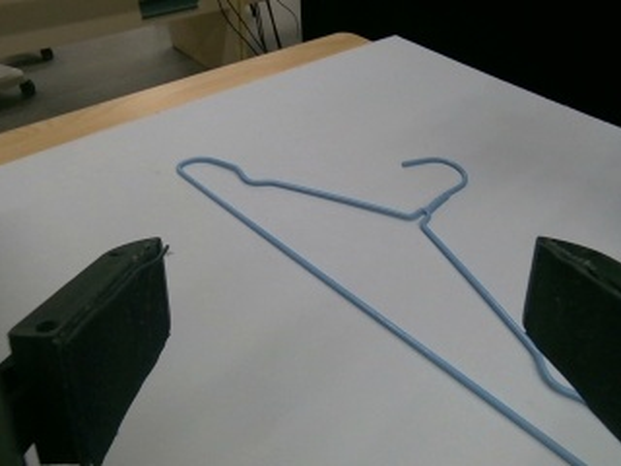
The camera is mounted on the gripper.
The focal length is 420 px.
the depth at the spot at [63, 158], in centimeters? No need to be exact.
approximately 38 centimeters

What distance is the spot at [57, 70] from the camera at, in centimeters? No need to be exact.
approximately 175 centimeters

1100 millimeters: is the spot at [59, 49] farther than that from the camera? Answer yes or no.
yes

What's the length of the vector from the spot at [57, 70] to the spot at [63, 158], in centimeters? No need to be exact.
approximately 172 centimeters

